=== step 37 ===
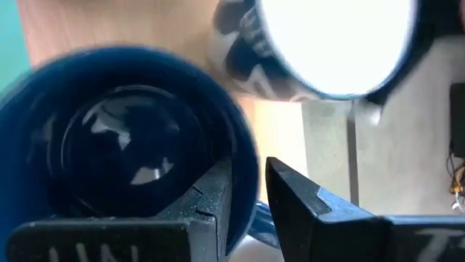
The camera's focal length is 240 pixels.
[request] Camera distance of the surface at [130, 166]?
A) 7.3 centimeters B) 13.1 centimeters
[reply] B
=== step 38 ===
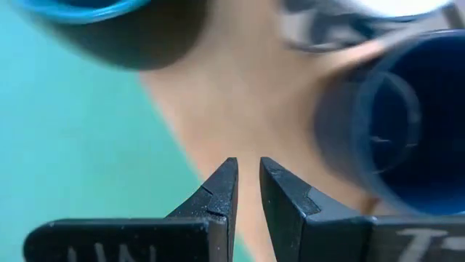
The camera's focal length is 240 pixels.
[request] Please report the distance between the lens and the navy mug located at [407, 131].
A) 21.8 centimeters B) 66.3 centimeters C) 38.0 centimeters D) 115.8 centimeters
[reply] A
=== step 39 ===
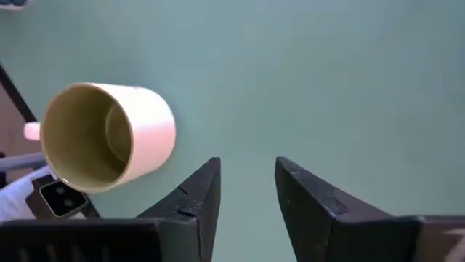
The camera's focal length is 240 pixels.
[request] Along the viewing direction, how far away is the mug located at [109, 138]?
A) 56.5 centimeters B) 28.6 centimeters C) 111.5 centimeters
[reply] B
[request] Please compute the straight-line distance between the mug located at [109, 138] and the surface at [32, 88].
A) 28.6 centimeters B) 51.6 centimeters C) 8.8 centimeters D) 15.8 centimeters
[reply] D
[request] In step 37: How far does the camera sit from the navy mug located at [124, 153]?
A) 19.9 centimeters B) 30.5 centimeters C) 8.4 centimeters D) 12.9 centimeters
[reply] D
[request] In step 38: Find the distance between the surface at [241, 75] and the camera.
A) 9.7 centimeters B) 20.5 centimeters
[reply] B
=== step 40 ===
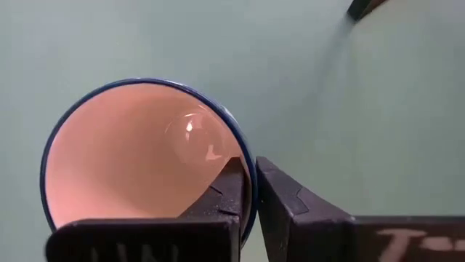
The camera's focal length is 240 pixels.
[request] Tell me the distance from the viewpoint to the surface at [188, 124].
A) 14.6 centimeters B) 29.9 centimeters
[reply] A
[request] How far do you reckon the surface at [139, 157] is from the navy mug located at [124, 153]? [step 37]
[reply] 0.8 centimeters.
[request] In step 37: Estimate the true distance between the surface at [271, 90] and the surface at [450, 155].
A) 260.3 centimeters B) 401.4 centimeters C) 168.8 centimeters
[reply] A
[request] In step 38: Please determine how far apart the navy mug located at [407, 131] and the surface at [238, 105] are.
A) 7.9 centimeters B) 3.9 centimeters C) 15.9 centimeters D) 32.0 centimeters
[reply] C
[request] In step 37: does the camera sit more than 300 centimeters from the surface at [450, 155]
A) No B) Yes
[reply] A
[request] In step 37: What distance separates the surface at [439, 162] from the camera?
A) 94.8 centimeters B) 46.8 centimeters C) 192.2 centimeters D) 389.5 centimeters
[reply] C
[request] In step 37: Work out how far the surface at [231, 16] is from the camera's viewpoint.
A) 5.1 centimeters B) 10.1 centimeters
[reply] B
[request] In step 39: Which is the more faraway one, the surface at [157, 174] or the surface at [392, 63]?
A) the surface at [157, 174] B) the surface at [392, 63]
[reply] A
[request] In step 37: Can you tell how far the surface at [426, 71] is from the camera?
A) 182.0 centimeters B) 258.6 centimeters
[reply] A
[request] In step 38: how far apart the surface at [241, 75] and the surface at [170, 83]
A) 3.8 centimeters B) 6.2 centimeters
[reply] B
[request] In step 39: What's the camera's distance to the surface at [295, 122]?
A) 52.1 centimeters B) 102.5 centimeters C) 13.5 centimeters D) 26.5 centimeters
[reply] D
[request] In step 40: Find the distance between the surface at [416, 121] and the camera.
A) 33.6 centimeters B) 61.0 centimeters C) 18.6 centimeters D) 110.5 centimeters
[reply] C
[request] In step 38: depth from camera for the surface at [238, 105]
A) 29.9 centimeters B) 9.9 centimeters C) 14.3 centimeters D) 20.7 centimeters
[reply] D
